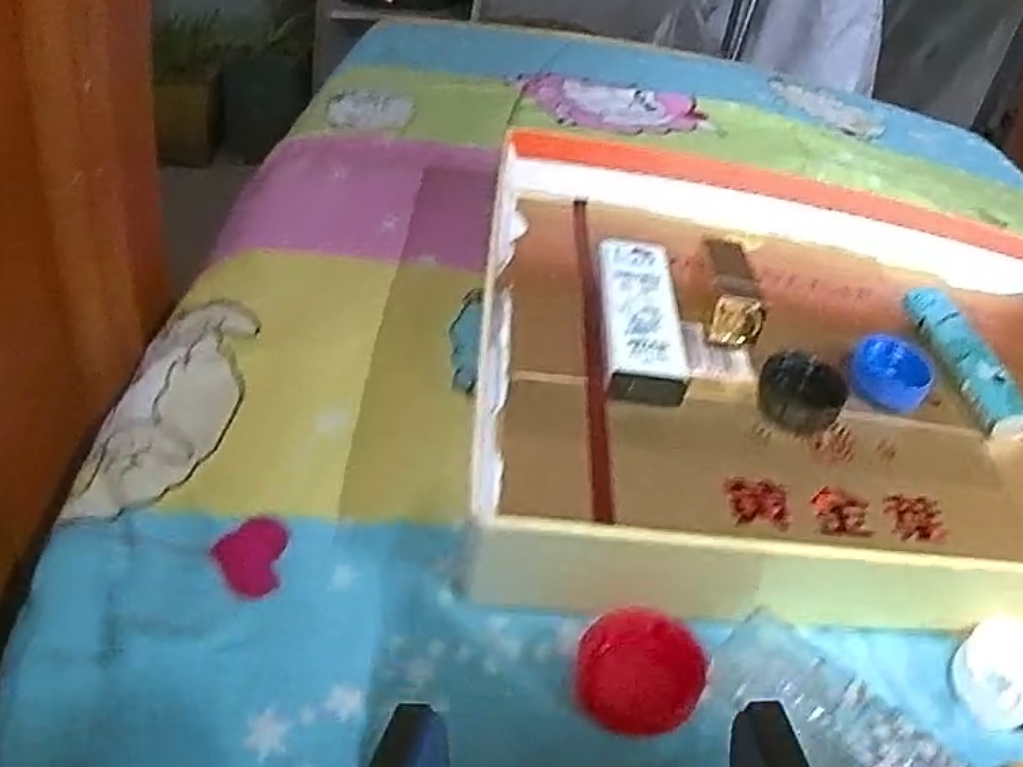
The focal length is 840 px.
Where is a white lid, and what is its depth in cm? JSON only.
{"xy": [1006, 672], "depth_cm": 21.7}
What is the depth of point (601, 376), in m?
0.270
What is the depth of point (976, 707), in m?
0.208
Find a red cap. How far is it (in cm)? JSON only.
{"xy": [637, 668], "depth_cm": 18.9}
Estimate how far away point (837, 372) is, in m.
0.276
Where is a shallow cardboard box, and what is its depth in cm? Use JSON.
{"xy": [876, 576], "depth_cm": 20.0}
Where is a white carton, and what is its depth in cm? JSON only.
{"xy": [644, 315], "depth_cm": 27.5}
